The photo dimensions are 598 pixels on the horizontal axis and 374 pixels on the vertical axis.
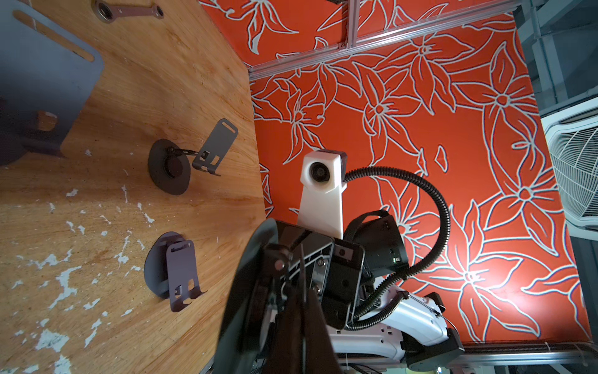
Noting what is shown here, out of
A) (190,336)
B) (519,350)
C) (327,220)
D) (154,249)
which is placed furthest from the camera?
(519,350)

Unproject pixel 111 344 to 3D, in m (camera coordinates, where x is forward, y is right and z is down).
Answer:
(0.224, -0.205, 0.164)

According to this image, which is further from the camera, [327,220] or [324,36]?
[324,36]

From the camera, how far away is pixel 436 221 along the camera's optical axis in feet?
2.289

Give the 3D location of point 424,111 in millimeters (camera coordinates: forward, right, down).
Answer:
(736, 429, -227)

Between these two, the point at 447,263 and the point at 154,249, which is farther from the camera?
the point at 447,263

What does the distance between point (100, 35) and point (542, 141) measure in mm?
1095

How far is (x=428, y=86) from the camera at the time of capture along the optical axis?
74.2 centimetres

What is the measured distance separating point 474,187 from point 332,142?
485 mm

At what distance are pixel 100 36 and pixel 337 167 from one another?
0.335 m

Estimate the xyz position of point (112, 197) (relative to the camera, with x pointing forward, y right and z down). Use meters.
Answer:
(0.249, -0.225, 0.018)

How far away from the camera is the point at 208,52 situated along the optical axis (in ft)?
1.698

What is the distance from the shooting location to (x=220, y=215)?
456 millimetres

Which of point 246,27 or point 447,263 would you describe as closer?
point 246,27

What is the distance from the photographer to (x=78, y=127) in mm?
224

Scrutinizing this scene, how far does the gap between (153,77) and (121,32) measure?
60mm

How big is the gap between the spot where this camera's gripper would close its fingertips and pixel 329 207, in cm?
12.7

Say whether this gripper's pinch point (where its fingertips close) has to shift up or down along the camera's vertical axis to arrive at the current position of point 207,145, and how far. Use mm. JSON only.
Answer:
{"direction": "up", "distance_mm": 101}

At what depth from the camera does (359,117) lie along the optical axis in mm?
778

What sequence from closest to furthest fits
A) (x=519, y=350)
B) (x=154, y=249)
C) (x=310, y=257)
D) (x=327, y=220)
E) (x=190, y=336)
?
(x=310, y=257) → (x=327, y=220) → (x=154, y=249) → (x=190, y=336) → (x=519, y=350)

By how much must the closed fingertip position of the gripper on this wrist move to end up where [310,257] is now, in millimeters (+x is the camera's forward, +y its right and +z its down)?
(95, 7, 14)

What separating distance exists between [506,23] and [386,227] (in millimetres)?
912

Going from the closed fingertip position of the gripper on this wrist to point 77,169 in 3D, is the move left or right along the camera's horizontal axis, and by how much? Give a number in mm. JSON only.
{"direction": "left", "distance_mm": 235}

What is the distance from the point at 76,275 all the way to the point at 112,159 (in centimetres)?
12.2

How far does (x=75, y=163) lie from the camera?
0.715ft

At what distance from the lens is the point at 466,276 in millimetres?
674

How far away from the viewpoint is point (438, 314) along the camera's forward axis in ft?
1.297
